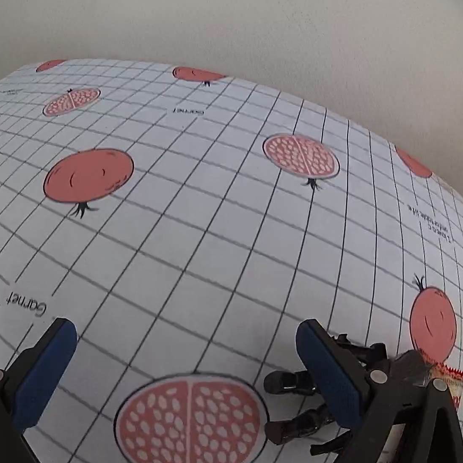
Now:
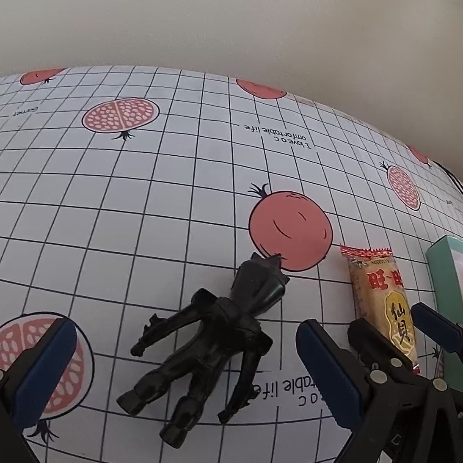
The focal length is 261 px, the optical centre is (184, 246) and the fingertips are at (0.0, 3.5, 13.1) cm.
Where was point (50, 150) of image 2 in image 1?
[232, 173]
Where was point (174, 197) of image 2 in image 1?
[361, 275]
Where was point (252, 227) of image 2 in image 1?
[411, 320]
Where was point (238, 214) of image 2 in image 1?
[404, 305]
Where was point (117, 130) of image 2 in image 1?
[303, 175]
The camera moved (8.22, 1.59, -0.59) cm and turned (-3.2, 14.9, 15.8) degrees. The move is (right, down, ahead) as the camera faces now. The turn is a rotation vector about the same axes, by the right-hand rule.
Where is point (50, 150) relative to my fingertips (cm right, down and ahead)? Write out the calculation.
Same point in image 1: (232, 173)
Lens distortion: too large to triangulate
Depth ≈ 18.6 cm
Right of the camera ≈ -11.1 cm
Down from the camera ≈ -8.0 cm
Offset = (right, down, depth) - fingertips = (-11.1, -8.0, 18.6) - (0.0, 3.5, 13.1) = (-11.1, -11.5, 5.5) cm
If I closed now, would that point be between the fingertips? no
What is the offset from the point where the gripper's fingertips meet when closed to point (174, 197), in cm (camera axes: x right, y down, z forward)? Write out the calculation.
Same point in image 1: (361, 275)
Lens distortion: too large to triangulate
Depth ≈ 17.1 cm
Right of the camera = (x - centre x) × depth / focal length = (174 - 184) × 17.1 / 261 = -0.7 cm
Down from the camera = (y - centre y) × depth / focal length = (197 - 246) × 17.1 / 261 = -3.2 cm
Offset = (right, down, depth) - fingertips = (-0.7, -3.2, 17.1) - (0.0, 3.5, 13.1) = (-0.7, -6.7, 4.0) cm
If I closed now, would that point be between the fingertips? no
